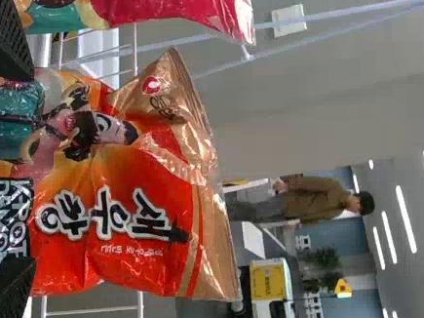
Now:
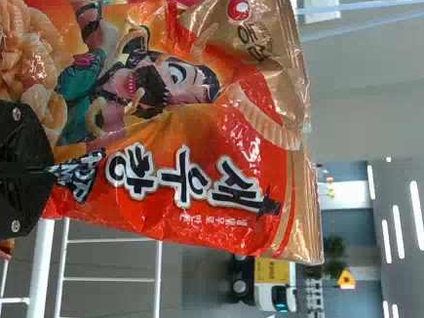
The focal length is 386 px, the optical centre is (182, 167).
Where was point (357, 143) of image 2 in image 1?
[337, 149]
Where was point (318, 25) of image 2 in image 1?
[285, 38]
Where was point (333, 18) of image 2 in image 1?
[300, 29]
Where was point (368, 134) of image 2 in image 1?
[347, 139]
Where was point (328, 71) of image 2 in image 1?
[301, 81]
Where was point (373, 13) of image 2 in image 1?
[338, 23]
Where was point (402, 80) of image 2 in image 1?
[371, 83]
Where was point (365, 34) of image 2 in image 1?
[332, 43]
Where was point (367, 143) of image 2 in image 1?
[347, 148]
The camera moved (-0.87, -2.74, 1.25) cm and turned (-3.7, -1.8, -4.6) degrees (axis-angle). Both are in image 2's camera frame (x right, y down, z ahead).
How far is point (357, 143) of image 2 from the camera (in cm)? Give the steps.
Match in image 1: (337, 149)
Lens distortion: small
Corrected for the turn = (337, 149) rotated by (3.7, 1.8, 4.6) degrees = (354, 137)
Shift in y = 137 - 143 = -6 px, too small to triangulate
Depth by eye ≈ 170.0 cm
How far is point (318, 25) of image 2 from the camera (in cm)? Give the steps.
Match in image 1: (285, 38)
Lens distortion: small
Corrected for the turn = (285, 38) rotated by (3.7, 1.8, 4.6) degrees = (312, 18)
Shift in y = 18 - 25 = -7 px, too small to triangulate
Depth by eye ≈ 138.2 cm
